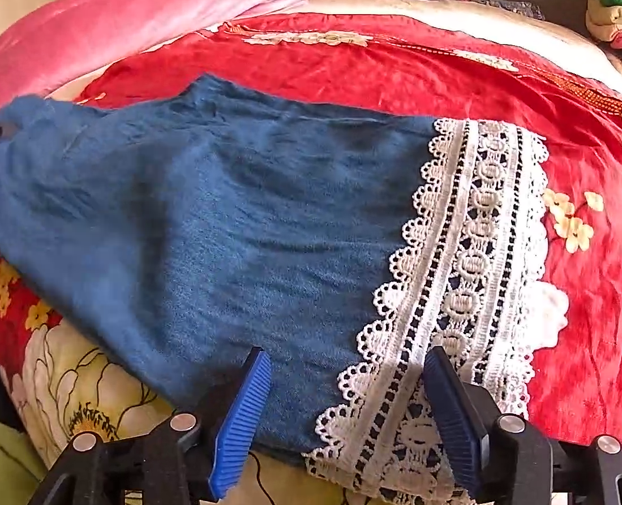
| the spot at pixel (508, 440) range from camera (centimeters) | 6.2 |
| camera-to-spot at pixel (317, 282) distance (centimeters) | 15.2 |
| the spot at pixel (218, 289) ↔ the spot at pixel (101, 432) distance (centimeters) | 9.0 |
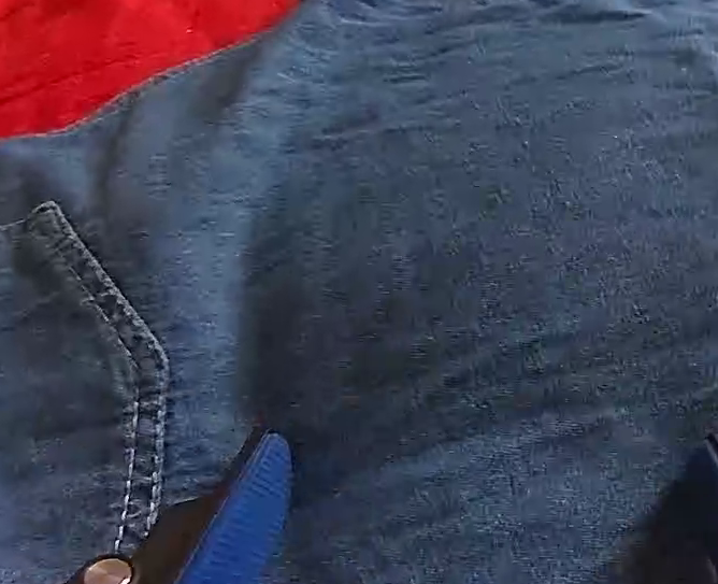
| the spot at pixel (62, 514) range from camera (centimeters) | 10.8 |
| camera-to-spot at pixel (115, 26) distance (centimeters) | 22.5 |
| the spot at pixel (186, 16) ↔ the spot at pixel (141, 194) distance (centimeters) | 10.8 |
